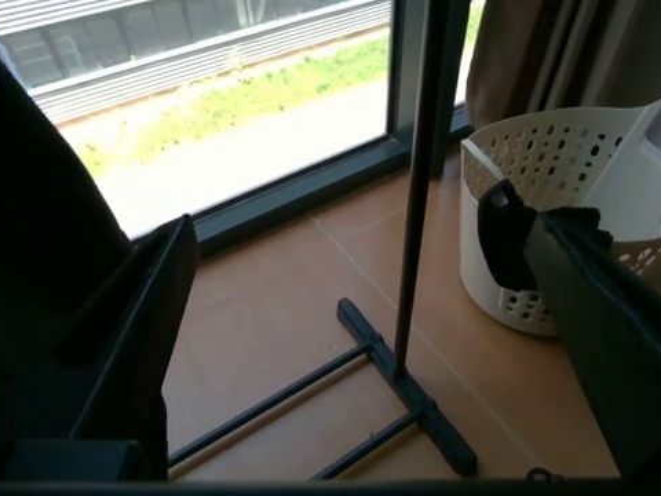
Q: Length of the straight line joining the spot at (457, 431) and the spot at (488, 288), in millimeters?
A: 318 mm
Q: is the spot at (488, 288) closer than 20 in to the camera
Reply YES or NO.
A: NO
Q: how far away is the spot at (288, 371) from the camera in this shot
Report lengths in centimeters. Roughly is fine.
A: 99 cm
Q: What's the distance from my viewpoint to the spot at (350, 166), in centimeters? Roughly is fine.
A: 144 cm
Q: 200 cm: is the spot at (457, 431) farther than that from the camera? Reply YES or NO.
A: NO
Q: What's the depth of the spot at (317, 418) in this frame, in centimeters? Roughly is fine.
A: 91 cm
